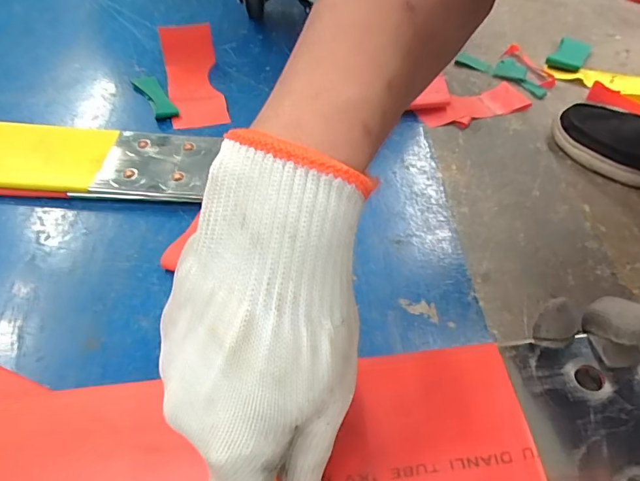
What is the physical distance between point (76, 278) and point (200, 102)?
0.948 ft

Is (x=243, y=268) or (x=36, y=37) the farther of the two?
(x=36, y=37)

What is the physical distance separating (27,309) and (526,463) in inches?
15.40

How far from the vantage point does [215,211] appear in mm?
159

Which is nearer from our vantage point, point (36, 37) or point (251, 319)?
point (251, 319)

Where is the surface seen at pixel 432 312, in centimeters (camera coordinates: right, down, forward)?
(9.9, 6.4, 39.0)

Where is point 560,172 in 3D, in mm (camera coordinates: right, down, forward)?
(283, -81, 520)

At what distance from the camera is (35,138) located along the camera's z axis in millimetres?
491

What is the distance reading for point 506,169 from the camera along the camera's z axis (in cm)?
52.0

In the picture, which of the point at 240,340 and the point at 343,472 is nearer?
the point at 240,340

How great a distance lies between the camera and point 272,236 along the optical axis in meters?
0.15

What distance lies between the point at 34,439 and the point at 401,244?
32.7 cm

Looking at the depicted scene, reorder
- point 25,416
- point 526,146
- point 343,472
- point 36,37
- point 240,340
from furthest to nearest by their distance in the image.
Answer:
point 36,37 > point 526,146 > point 25,416 > point 343,472 > point 240,340

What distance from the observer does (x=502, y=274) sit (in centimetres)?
42.1

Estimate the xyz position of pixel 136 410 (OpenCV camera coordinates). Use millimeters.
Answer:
(-100, 93, 241)

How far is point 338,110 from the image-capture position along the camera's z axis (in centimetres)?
16.0

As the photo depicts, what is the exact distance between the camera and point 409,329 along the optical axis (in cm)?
37.8

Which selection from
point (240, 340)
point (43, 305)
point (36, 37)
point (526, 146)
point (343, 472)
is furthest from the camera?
point (36, 37)

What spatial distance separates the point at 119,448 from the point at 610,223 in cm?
49.3

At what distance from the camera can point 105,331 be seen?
366 millimetres

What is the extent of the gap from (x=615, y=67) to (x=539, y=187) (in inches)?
13.70

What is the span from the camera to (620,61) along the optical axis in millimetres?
702

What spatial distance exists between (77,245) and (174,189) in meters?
0.10
